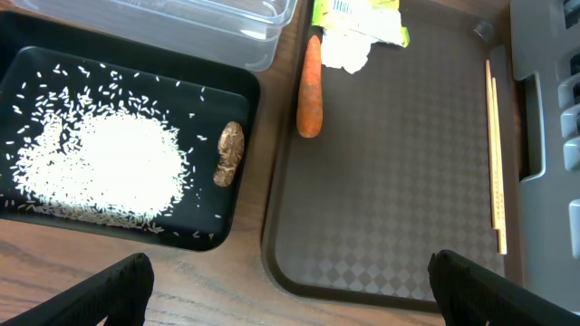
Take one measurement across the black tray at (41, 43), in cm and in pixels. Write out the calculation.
True span ≈ 20.0 cm
Opposite edges: (94, 232), (132, 41)
Span in pixels = sqrt((132 - 94)^2 + (232 - 41)^2) = 195 px
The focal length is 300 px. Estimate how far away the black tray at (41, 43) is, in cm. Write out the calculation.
Distance = focal length * true span / span in pixels = 300 * 20.0 / 195 = 30.8 cm
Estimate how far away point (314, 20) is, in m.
0.346
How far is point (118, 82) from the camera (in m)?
0.319
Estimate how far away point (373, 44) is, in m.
0.395
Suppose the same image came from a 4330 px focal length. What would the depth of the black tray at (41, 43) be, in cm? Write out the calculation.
Distance = focal length * true span / span in pixels = 4330 * 20.0 / 195 = 444.1 cm
